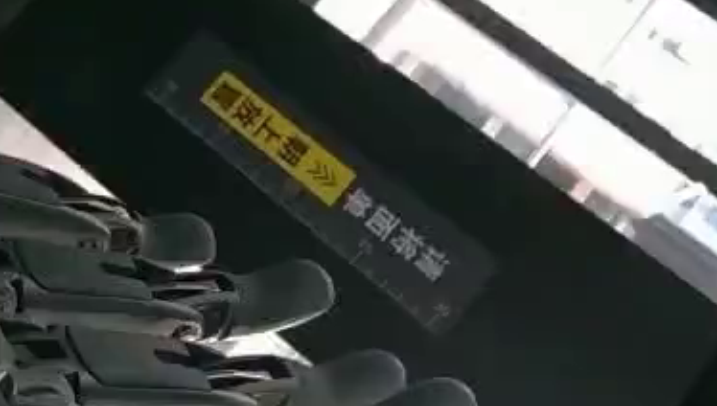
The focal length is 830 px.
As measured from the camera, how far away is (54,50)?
464 millimetres

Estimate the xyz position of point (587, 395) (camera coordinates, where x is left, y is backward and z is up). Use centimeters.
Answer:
(-10.9, -42.0, -9.1)

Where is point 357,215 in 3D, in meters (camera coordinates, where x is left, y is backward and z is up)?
(0.002, -0.441, -0.005)

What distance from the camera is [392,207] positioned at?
17.36 inches

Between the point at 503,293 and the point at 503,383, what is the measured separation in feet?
0.142

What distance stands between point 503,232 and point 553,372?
71 millimetres

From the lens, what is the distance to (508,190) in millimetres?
440

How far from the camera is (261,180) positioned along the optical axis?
446mm

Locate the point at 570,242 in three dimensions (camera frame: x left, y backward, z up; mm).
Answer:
(-106, -434, -19)

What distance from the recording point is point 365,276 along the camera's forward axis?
434 mm

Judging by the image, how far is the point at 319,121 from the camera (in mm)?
452

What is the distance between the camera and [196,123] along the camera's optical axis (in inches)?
17.84

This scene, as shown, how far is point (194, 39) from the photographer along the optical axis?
463 millimetres

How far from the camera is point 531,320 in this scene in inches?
16.82
